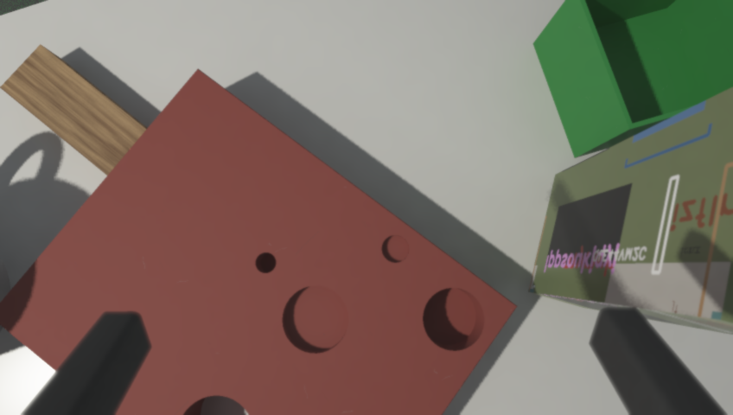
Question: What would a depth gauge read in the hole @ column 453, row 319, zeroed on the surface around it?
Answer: ~2 cm.

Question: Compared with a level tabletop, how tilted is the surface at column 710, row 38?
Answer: ~90 deg.

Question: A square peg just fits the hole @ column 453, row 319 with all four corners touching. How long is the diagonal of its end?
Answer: ~3 cm.

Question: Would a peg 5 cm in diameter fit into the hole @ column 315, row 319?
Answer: No.

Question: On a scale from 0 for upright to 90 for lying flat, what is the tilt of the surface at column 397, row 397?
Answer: ~90 deg.

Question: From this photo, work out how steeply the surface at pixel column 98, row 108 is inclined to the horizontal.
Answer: ~0 deg.

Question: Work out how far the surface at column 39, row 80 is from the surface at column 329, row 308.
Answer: ~21 cm.

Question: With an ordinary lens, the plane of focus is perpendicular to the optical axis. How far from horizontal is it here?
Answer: ~8 deg.

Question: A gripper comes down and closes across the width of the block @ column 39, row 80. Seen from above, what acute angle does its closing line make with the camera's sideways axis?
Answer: ~53 deg.

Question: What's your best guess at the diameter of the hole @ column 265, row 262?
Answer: ~1 cm.

